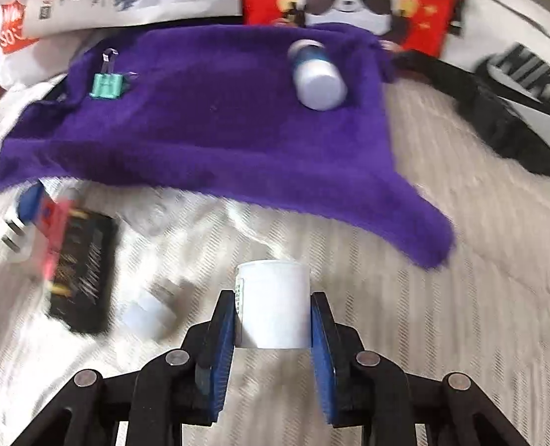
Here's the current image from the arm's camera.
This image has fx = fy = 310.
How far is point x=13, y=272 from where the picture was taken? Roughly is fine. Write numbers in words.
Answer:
Sixteen centimetres.
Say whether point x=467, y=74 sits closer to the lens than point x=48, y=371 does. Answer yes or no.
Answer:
No.
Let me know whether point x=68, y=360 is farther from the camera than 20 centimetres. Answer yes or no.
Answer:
No.
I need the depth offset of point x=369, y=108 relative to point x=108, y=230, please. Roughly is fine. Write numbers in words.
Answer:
Three centimetres.
